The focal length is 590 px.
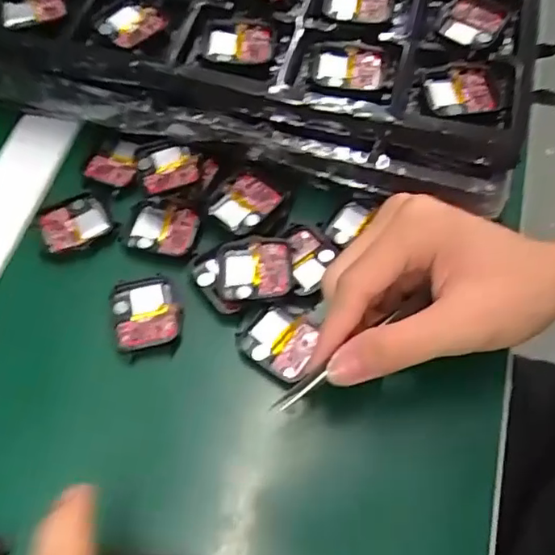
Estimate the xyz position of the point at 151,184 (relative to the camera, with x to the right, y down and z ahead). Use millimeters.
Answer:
(-74, -55, 344)

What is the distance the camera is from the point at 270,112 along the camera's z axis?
32.8 centimetres

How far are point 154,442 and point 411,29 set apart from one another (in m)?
0.314

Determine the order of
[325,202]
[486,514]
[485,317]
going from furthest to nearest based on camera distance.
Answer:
[325,202]
[486,514]
[485,317]

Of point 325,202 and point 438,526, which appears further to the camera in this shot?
point 325,202

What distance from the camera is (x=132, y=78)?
335mm

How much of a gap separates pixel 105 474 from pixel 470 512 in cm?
22.8

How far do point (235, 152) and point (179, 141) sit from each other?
3.4 cm

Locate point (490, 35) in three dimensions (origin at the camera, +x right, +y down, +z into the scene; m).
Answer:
(0.128, -0.146, 0.354)

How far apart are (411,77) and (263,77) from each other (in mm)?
86

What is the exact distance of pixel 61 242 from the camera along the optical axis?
13.69 inches

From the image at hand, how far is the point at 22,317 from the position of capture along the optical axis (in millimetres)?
356

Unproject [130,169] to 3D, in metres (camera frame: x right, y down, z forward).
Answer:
(-0.094, -0.069, 0.372)

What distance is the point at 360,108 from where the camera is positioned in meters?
0.321

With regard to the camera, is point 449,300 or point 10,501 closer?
point 449,300

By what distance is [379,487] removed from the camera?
1.121 feet

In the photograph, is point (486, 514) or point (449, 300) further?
point (486, 514)

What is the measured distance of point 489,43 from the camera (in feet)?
1.148

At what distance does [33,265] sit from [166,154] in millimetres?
103

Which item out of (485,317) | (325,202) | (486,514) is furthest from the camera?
(325,202)

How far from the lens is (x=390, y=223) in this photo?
11.16 inches

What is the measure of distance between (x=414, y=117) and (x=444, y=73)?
0.044 m

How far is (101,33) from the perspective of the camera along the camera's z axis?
35.1cm
